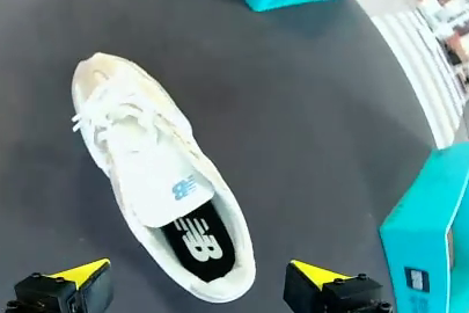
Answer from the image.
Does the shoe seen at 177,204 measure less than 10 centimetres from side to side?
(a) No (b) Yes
b

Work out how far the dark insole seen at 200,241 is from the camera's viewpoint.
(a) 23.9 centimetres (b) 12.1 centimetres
a

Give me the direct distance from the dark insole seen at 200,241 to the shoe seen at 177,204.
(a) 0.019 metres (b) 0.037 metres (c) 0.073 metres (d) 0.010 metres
c

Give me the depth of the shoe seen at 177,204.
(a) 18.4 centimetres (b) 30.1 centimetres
a

